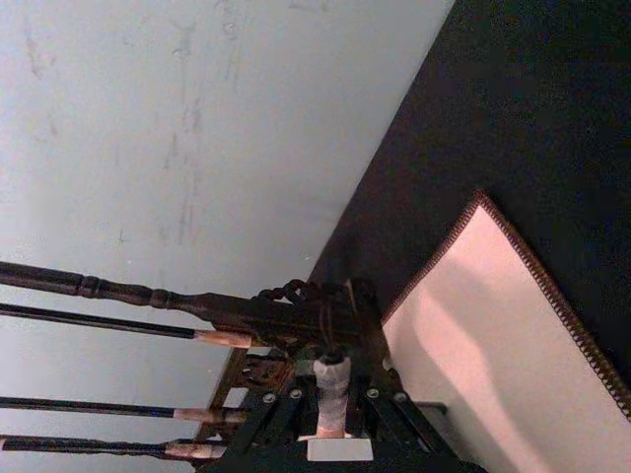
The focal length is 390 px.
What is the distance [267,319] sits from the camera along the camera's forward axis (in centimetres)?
25.9

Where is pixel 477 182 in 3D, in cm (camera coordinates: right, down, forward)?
(9.7, -3.2, 23.0)

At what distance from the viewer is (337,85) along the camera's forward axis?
32.6 cm

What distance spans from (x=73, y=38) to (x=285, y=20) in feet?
0.508

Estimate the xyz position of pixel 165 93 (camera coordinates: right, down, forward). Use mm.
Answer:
(-121, -117, 314)

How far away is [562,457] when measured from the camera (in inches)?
5.98

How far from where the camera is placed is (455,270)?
228 mm

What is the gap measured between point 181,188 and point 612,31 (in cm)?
33.7

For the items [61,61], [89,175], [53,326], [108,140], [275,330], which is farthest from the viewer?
[53,326]

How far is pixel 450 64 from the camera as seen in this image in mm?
274

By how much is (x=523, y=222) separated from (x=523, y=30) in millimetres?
111

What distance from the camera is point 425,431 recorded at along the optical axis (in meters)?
0.118

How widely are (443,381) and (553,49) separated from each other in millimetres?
186

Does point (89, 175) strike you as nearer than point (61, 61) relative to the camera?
No

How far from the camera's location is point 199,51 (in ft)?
0.971

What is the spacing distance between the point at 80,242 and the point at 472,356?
396 mm

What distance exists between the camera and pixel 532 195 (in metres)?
0.191

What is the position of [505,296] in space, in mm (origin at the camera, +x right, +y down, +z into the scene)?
(95, 29, 191)

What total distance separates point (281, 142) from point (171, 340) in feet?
1.166

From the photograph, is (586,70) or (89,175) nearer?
(586,70)

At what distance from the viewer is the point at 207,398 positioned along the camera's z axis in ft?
2.266

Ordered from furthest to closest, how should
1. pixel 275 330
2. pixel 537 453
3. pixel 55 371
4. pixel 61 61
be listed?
pixel 55 371 > pixel 61 61 > pixel 275 330 > pixel 537 453

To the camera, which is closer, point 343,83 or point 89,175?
point 343,83
